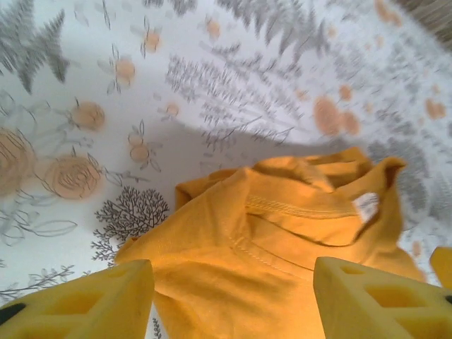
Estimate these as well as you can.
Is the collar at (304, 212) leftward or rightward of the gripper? Right.
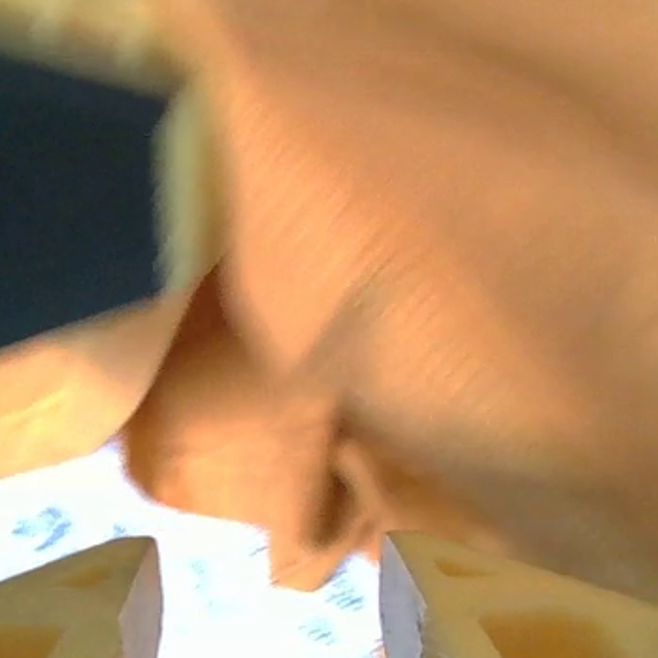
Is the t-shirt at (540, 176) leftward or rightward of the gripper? Right.
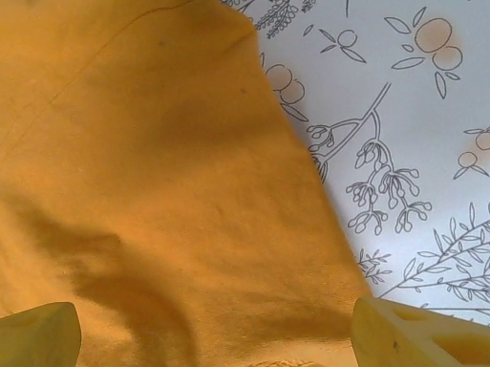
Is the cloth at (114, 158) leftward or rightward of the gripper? Left.
